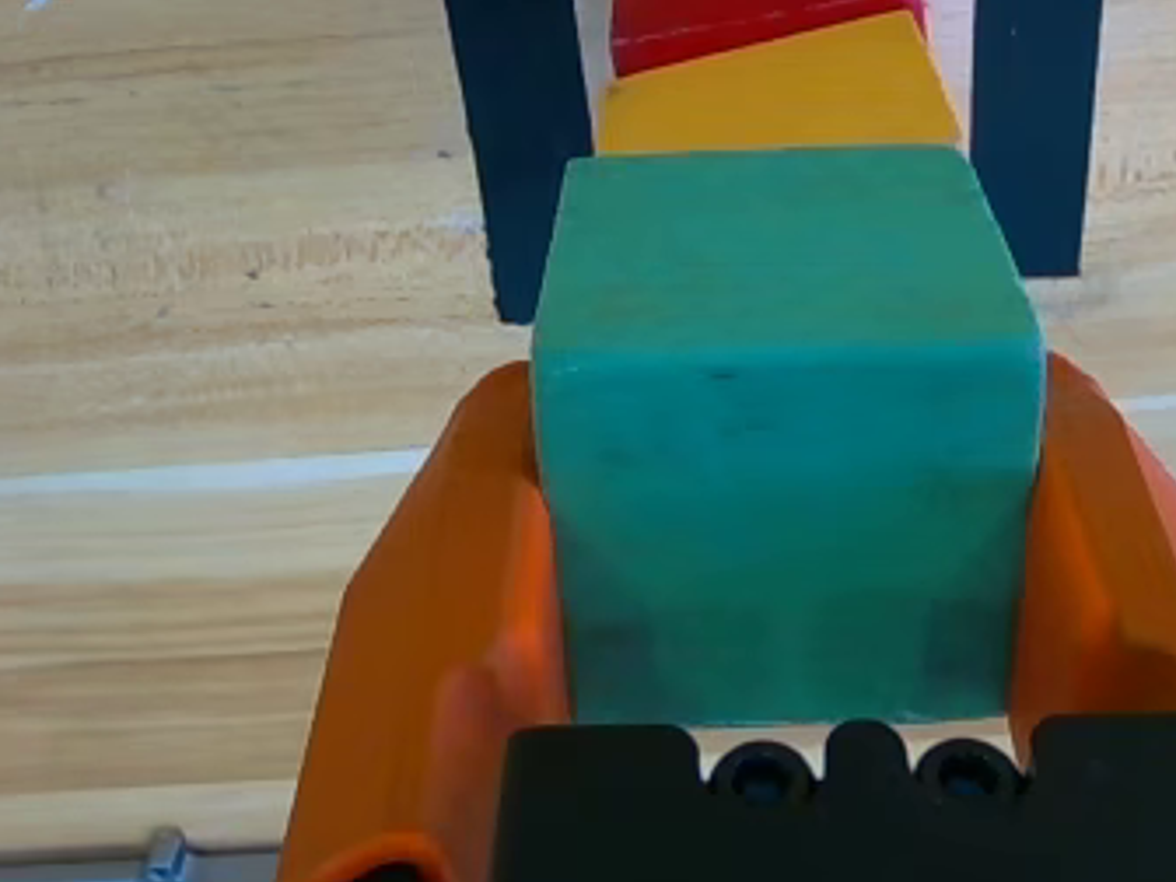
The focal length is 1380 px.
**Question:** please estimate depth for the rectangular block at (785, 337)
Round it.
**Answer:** 4 inches

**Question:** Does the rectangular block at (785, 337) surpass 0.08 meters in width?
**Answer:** no

